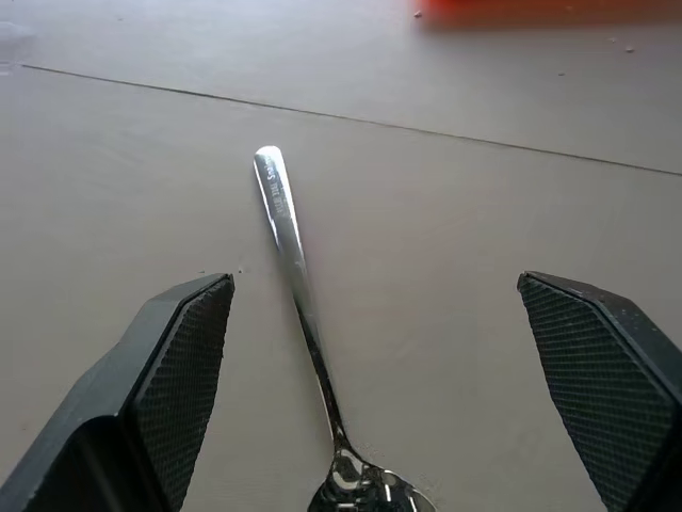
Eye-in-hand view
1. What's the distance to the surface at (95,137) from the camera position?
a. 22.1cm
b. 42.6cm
a
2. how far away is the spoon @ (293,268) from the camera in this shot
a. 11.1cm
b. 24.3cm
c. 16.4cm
c
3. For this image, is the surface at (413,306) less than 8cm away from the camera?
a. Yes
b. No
b
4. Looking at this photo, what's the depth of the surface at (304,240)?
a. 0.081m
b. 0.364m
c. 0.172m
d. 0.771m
c
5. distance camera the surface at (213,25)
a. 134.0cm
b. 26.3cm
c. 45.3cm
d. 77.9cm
b
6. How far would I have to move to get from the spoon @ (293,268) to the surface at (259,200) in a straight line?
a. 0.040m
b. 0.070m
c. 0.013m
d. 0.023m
a
